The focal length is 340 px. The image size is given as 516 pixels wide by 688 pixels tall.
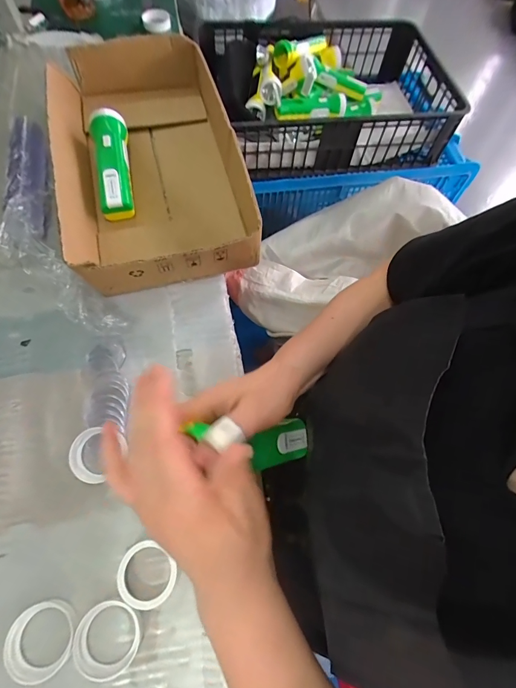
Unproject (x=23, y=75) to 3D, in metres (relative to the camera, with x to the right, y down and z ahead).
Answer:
(-0.412, -0.473, 0.604)

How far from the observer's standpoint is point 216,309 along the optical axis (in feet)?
1.44

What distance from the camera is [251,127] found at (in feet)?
2.30

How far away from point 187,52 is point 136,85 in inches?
3.85

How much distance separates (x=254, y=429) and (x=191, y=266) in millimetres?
224

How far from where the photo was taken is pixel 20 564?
1.034 ft

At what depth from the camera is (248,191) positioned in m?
0.42

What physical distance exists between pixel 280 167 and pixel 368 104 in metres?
0.34

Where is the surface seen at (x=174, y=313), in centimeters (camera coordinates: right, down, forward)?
(-10.4, -3.8, 42.7)

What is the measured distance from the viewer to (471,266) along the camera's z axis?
22.5 centimetres

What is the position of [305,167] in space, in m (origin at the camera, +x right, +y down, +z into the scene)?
(0.114, -0.423, 0.824)

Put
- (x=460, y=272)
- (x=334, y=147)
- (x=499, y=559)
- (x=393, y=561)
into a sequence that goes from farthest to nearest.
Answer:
(x=334, y=147) > (x=460, y=272) > (x=393, y=561) > (x=499, y=559)

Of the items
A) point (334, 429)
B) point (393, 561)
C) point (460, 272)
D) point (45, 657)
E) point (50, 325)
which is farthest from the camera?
point (50, 325)

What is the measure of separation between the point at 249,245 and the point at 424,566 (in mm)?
346

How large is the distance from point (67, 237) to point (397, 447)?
0.40 metres

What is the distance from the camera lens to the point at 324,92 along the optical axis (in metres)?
0.88

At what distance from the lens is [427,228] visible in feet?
2.34

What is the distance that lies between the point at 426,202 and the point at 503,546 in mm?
711

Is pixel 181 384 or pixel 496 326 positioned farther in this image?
pixel 181 384

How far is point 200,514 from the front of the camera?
19.3 cm

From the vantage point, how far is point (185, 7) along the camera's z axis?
103.9cm

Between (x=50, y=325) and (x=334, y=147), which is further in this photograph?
(x=334, y=147)

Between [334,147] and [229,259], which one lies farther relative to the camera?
[334,147]
